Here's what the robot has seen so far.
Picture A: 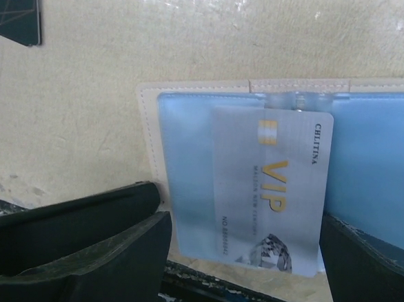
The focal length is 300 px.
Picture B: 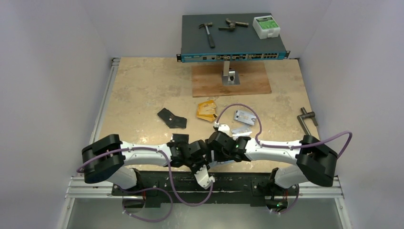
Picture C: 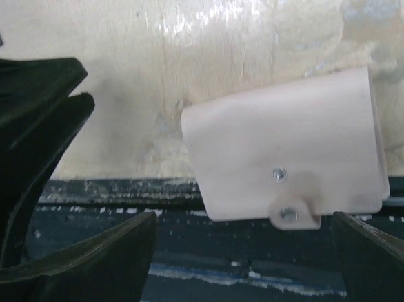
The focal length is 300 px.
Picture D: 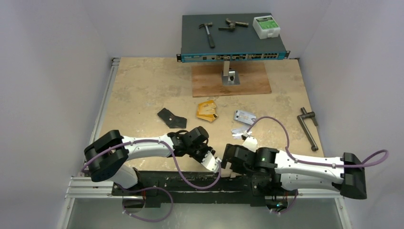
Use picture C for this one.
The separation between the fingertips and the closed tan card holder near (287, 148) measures 4.7 cm.
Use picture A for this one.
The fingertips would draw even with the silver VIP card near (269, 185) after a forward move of 1.0 cm.
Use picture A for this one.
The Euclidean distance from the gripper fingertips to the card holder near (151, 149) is 6.5 cm.
